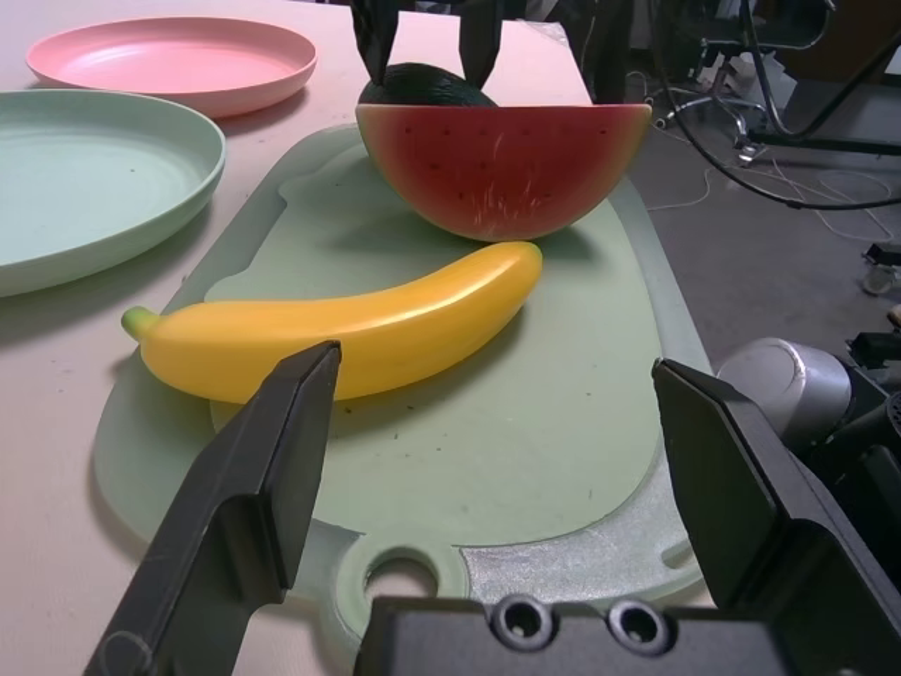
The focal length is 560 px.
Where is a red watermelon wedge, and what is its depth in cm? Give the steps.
Location: (496, 175)
Opposite edges: (382, 172), (622, 172)
Span in pixels = 622 − 382 = 240 px
Physical span ≈ 11.5 cm
Distance from the camera = focal length × physical span ÷ span in pixels = 560 × 11.5 ÷ 240 = 26.8 cm
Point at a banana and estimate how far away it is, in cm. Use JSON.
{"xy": [401, 334], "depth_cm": 18.4}
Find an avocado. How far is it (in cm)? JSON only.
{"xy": [411, 83], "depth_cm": 29.9}
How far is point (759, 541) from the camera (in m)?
0.081
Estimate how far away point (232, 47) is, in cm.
48.5
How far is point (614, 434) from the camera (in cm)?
19.5
